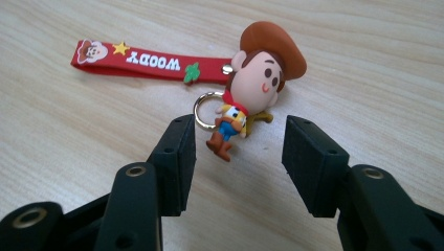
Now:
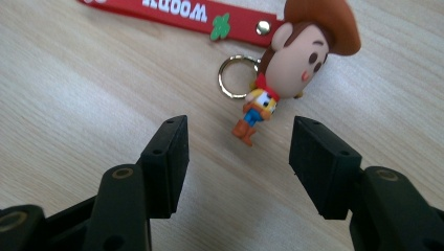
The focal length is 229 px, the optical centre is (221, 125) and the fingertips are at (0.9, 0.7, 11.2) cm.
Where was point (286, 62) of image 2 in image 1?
[246, 78]
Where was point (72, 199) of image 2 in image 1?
out of view
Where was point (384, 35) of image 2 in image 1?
[329, 66]
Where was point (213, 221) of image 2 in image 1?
out of view
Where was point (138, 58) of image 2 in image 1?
[121, 105]
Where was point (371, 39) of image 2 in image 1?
[319, 69]
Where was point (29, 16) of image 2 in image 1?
[30, 84]
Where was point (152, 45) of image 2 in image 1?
[134, 94]
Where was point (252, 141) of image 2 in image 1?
[230, 159]
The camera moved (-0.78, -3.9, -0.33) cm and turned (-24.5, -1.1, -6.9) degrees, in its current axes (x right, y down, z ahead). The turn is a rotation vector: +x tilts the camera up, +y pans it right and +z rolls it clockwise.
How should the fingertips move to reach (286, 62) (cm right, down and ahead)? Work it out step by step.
Same point in image 1: (246, 78)
Lens distortion: small
Corrected for the turn = (246, 78) rotated by (24.5, 1.1, 6.9) degrees = (270, -37)
Disparity in y = -37 − 62 = -99 px
Pixels from centre = -37 − 125 = -162 px
Depth = (focal length × move down − pixels from centre × move ahead) / disparity = (229 × (-3.9) − (-162) × (-0.33)) / (-99) = (-893.1 − 53.46) / (-99) = -946.56 / (-99) = 9.6 cm
Right of the camera = (x − centre x) × depth / focal length = (286 − 221) × 9.6 / 229 = 2.7 cm
Down from the camera = (y − centre y) × depth / focal length = (62 − 125) × 9.6 / 229 = -2.6 cm
From the fingertips = (right, down, depth) − fingertips = (2.7, -2.6, 9.6) − (0.9, 0.7, 11.2) = (1.8, -3.3, -1.6) cm
Is that point where the fingertips would close? no
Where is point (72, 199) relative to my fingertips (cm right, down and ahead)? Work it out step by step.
Same point in image 1: out of view, so can't triangulate
Depth by eye ≈ 13.1 cm
Right of the camera = (x − centre x) × depth / focal length = (72 − 221) × 13.1 / 229 = -8.5 cm
Down from the camera = (y − centre y) × depth / focal length = (199 − 125) × 13.1 / 229 = 4.2 cm
From the fingertips = (right, down, depth) − fingertips = (-8.5, 4.2, 13.1) − (0.9, 0.7, 11.2) = (-9.4, 3.5, 1.9) cm
Is that point where the fingertips would close? no
